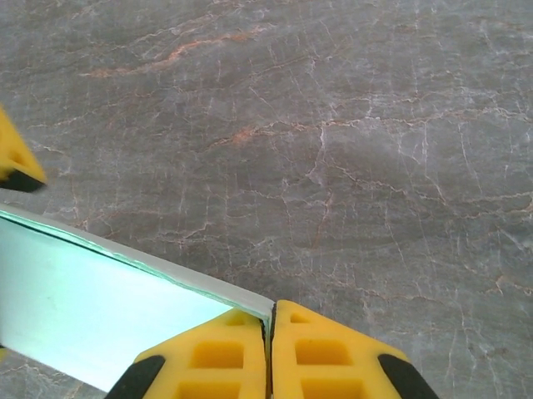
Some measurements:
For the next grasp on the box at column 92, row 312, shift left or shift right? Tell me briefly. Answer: Left for the box at column 92, row 312.
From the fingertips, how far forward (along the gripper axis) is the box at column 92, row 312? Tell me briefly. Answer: Around 1.2 cm forward.
